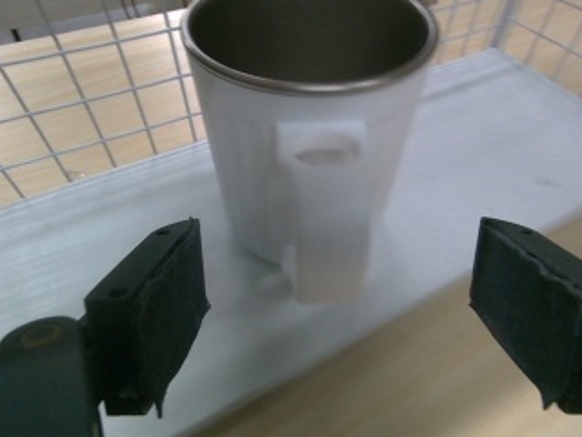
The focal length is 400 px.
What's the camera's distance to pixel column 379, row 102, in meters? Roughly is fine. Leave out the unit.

0.10

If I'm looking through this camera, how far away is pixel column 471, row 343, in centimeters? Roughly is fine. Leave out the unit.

18

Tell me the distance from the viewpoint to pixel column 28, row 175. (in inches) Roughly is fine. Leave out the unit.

10

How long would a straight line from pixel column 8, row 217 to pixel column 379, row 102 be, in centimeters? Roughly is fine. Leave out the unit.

20

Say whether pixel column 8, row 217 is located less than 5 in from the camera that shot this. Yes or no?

No.

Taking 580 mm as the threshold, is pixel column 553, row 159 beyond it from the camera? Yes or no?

No.

